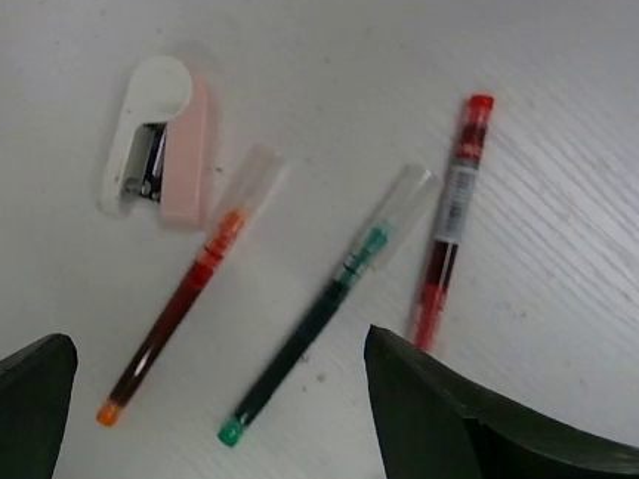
Relative to the hand, does the red pen at (x=185, y=294) fall on the left or right? -> I'd say left.
Is 23 cm more than the distance from the fingertips to the dark-green pen at (x=318, y=309)? -> yes
From where this photo was taken, how far away is the red pen at (x=185, y=294)? Measure in cm. Round it. -> Depth: 25 cm.
